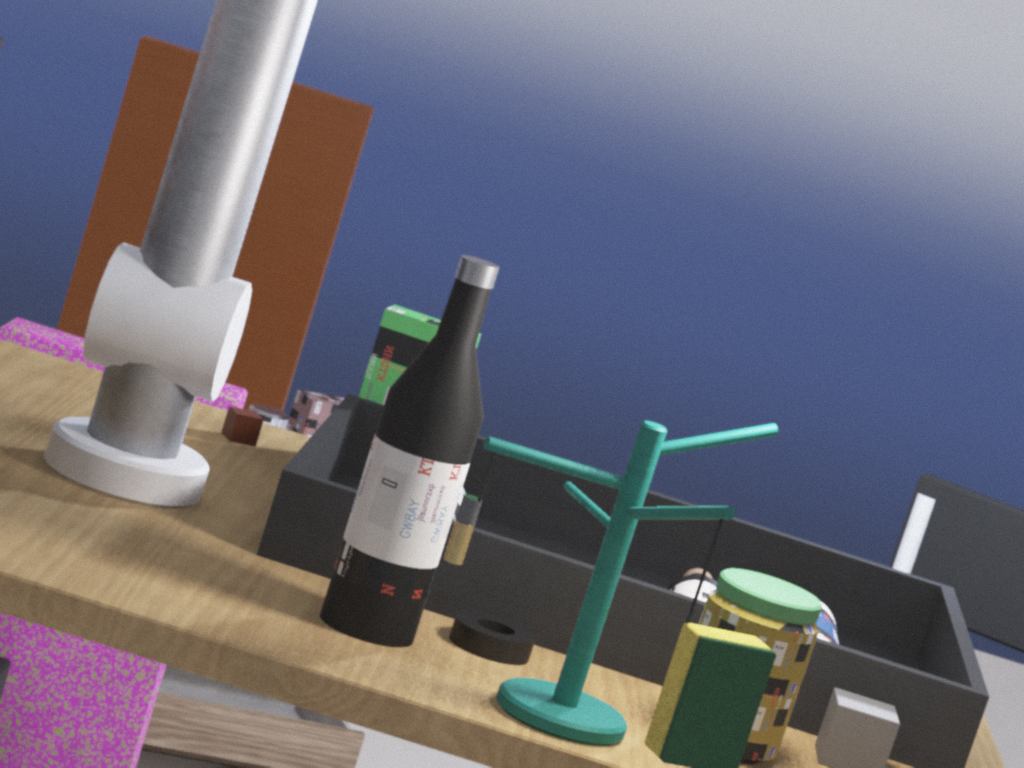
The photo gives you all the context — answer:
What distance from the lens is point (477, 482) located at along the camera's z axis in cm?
272.4

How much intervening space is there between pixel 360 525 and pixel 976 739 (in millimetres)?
626

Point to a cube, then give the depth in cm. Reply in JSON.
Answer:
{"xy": [242, 426], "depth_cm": 273.2}

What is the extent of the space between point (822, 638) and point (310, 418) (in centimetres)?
228.6

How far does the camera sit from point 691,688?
198.2 cm

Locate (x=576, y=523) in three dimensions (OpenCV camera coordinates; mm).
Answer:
(61, 132, 2723)

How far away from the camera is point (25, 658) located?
153.46 inches

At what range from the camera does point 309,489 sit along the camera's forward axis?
2.34 m

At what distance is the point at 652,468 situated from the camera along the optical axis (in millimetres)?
2118

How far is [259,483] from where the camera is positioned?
2.60 metres

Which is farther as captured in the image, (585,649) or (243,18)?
(243,18)

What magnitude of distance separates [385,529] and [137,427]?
1.036 feet

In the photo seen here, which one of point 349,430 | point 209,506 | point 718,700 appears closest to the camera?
point 718,700

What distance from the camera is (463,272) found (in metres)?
2.18

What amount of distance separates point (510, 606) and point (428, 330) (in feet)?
1.54

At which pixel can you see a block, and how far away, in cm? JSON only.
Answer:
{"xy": [856, 732], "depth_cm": 225.3}

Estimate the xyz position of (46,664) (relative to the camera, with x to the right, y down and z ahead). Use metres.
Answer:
(-0.629, 0.379, 3.898)

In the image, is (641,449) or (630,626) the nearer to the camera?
(641,449)

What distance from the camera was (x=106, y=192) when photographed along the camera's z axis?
19.028 ft
